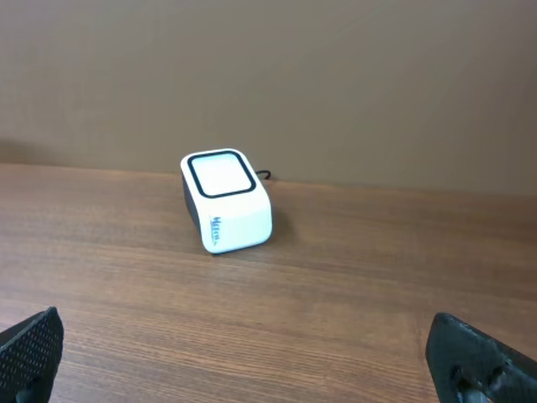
how far to the white box-shaped scanner at column 227, row 197 from the fingertips 353 mm
